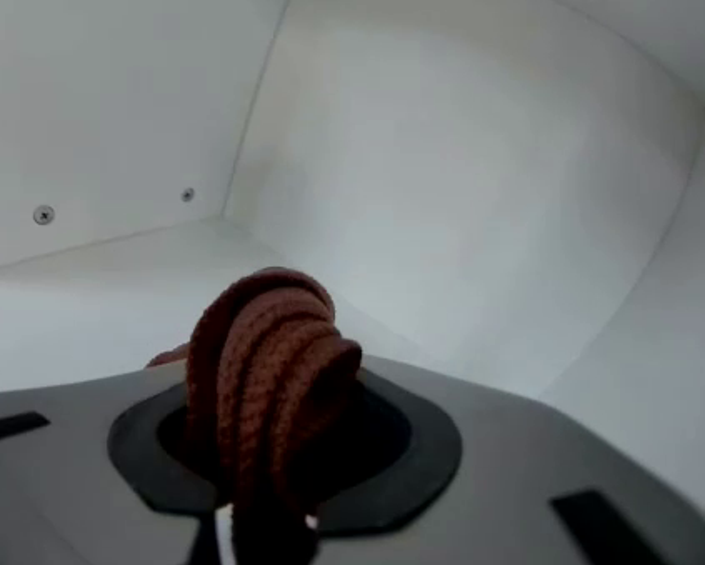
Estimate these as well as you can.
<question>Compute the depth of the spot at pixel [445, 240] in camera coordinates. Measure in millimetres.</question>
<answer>about 196 millimetres</answer>
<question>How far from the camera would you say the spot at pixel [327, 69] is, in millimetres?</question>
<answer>about 164 millimetres</answer>
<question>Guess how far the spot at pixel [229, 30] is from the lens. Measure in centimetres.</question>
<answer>about 11.8 centimetres</answer>
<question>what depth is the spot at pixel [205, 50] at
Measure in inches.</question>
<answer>about 4.6 inches</answer>
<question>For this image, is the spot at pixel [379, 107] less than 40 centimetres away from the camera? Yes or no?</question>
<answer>yes</answer>
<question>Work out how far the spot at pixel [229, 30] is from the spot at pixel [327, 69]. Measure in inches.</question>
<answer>about 3.5 inches</answer>
